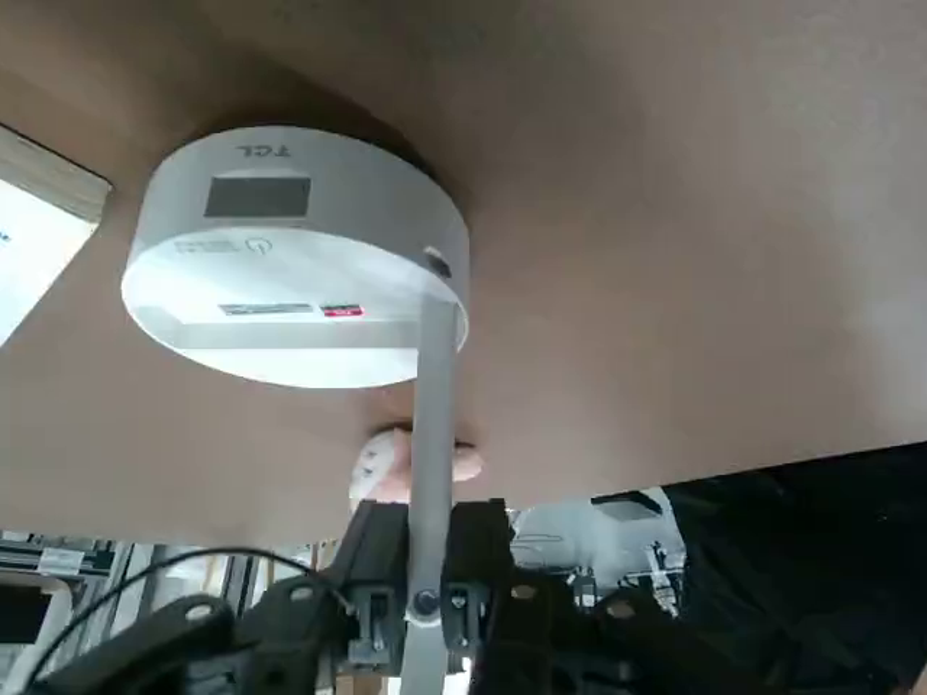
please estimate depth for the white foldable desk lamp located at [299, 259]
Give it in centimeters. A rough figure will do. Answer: 17 cm
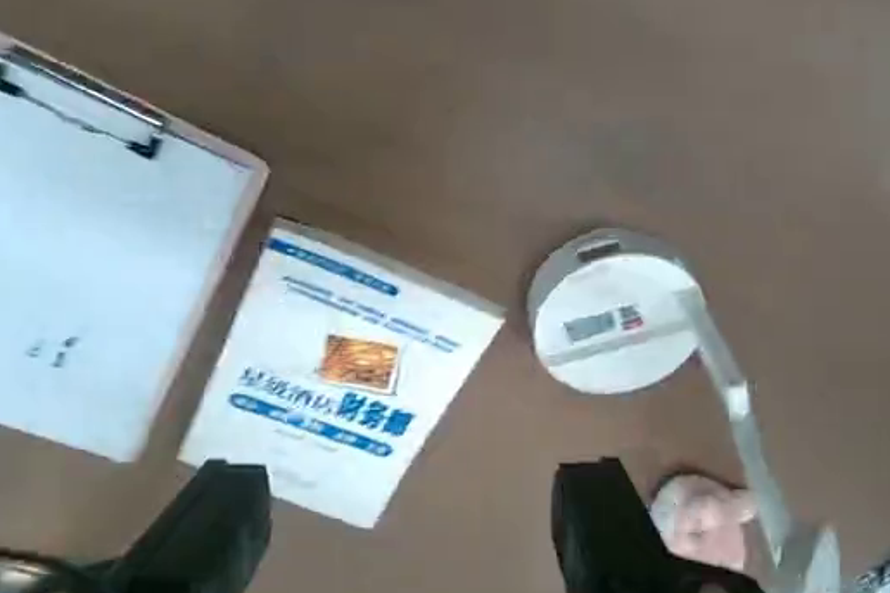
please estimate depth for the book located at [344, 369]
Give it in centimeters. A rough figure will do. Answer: 49 cm
